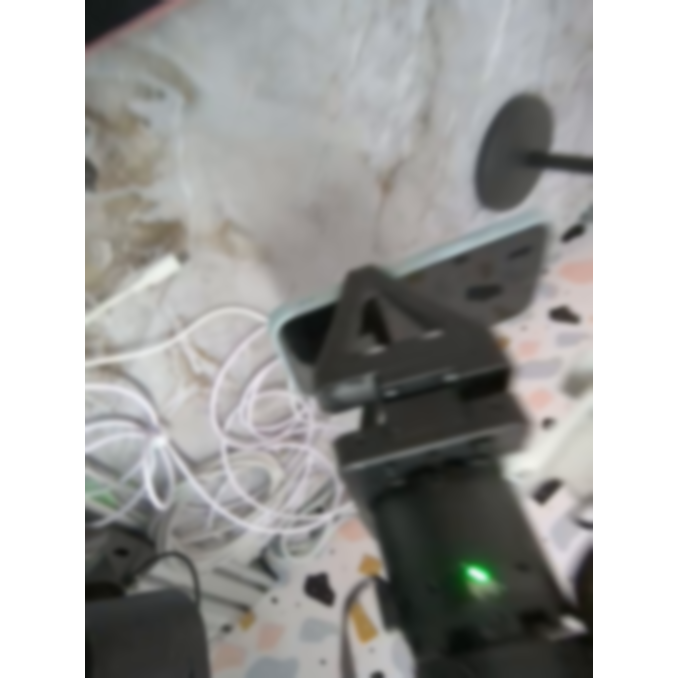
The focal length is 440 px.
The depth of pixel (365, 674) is 456 mm.
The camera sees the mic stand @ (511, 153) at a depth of 450 mm.
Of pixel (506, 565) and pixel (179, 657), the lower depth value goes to pixel (506, 565).
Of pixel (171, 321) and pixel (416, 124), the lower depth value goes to pixel (171, 321).
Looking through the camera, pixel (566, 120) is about 517 mm away.
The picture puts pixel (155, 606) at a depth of 241 mm.
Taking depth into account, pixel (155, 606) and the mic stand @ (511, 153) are 467 mm apart.
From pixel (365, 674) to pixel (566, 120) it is 643 mm.
